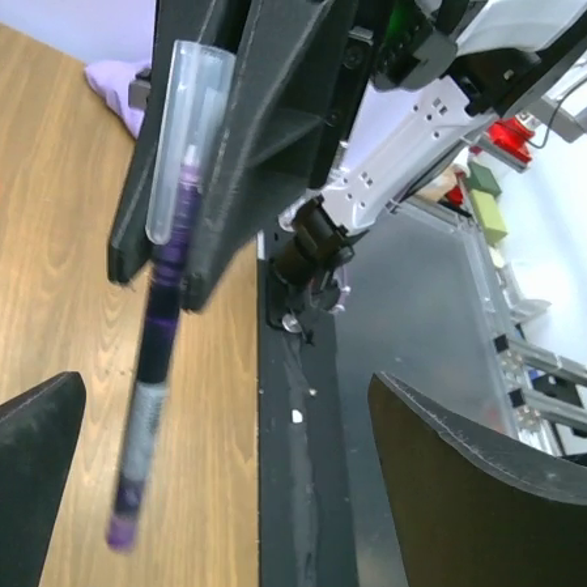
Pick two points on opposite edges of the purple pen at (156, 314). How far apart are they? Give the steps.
Actual size ≈ 14.4 cm
Edge pixels: (114, 548), (205, 46)
Apparent size = √((205 - 114)² + (548 - 46)²) = 510 px
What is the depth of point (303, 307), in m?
0.714
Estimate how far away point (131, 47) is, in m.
0.762
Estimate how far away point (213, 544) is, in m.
0.500
